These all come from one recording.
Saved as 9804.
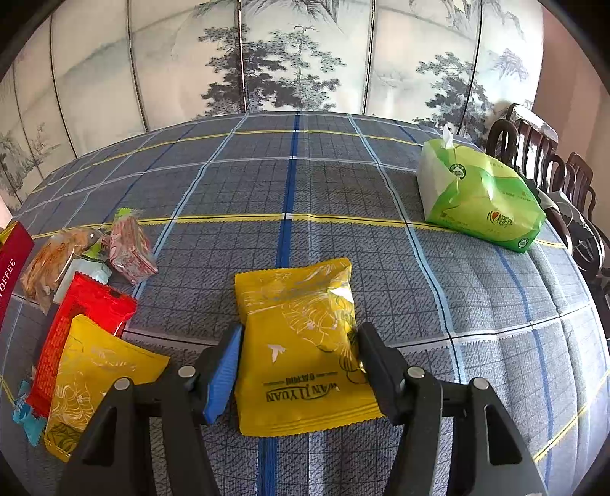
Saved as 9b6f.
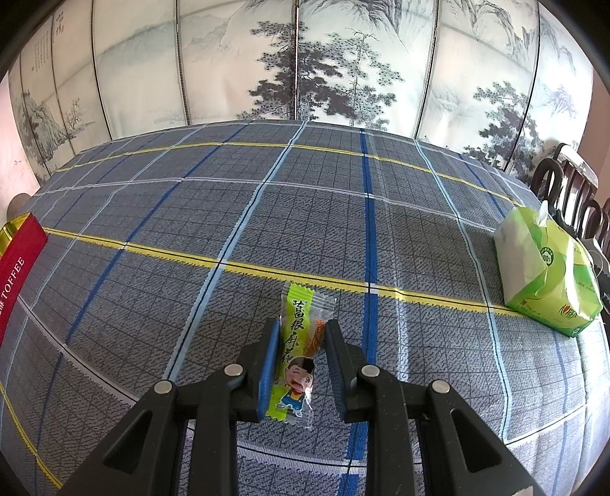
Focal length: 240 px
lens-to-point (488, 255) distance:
17 cm
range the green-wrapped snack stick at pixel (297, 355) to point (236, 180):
19 cm
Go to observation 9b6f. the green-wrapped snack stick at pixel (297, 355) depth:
10 cm
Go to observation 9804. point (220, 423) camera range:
9 cm
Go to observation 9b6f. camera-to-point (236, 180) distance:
23 cm
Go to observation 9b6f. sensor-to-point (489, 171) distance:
32 cm
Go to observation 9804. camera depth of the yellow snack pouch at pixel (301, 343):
10 cm
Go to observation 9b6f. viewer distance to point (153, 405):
5 cm
